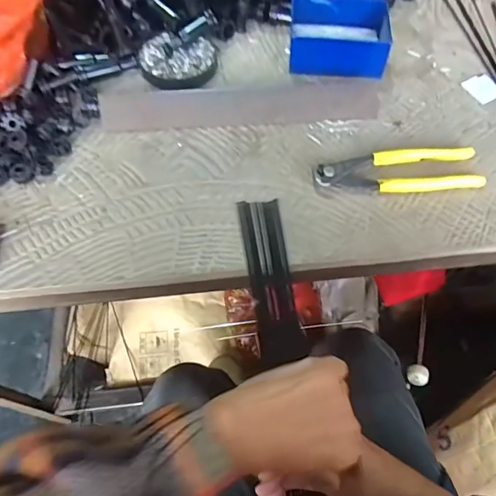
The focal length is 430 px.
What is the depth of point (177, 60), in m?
0.468
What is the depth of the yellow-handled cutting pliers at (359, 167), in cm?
42.4
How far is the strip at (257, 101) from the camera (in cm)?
46.5
